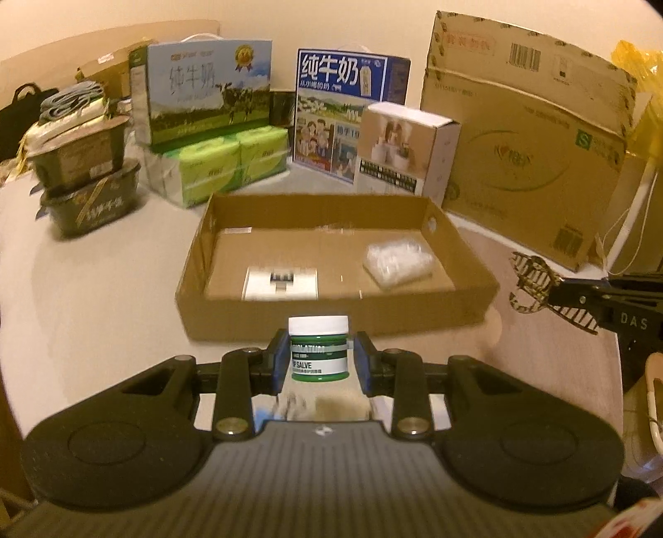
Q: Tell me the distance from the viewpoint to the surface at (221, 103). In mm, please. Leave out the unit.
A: 506
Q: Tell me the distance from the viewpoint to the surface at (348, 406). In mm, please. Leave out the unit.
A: 249
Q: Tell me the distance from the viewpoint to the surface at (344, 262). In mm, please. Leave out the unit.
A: 409
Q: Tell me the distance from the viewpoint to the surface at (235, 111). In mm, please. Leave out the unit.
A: 540
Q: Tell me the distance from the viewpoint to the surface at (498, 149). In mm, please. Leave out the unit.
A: 450
